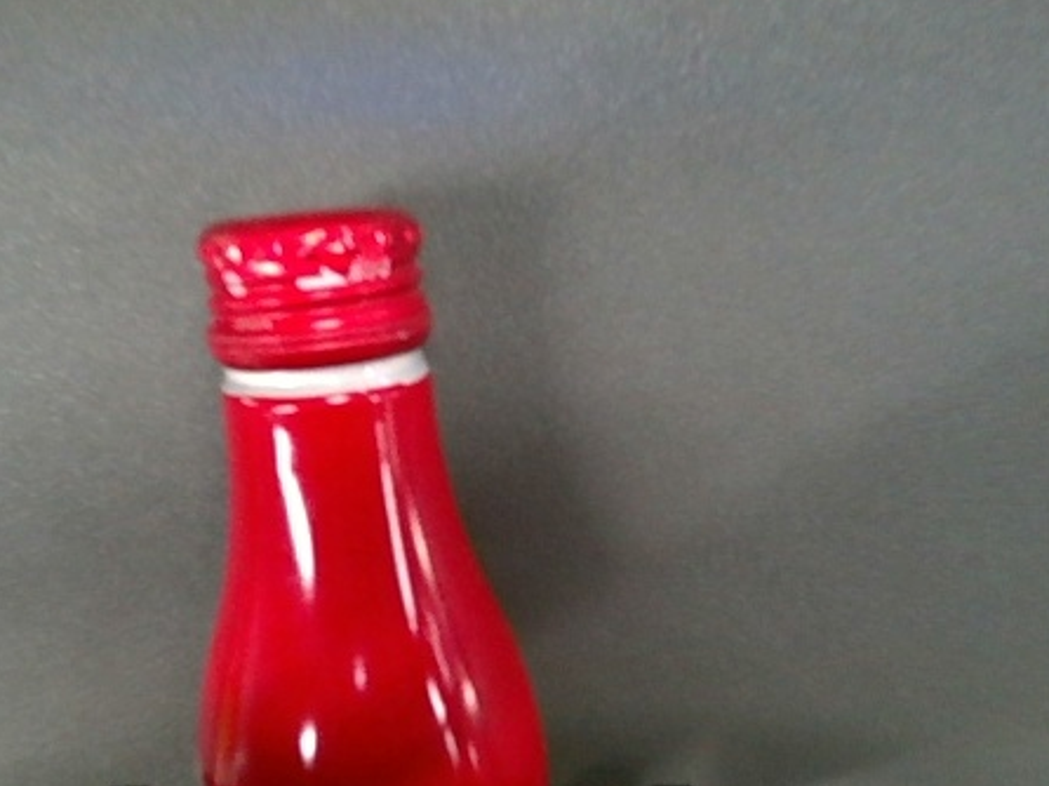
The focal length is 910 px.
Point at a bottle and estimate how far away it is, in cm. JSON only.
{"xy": [363, 662], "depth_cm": 11.7}
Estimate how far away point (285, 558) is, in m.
0.12
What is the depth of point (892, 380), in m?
0.15
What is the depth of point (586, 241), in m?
0.14
